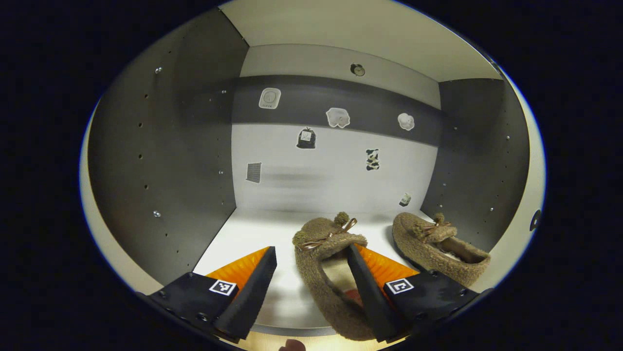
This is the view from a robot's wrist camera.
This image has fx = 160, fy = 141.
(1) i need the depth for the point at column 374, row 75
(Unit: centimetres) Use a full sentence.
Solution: The point at column 374, row 75 is at a depth of 25.6 cm.
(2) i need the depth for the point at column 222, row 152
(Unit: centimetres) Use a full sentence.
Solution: The point at column 222, row 152 is at a depth of 25.1 cm.
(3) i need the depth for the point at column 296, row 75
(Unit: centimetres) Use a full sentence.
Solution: The point at column 296, row 75 is at a depth of 25.3 cm.
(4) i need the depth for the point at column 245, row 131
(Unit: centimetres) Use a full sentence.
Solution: The point at column 245, row 131 is at a depth of 29.7 cm.
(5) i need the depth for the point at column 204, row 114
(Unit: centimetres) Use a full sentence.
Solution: The point at column 204, row 114 is at a depth of 16.4 cm.
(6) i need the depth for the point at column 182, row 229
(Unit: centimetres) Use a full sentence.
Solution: The point at column 182, row 229 is at a depth of 13.3 cm.
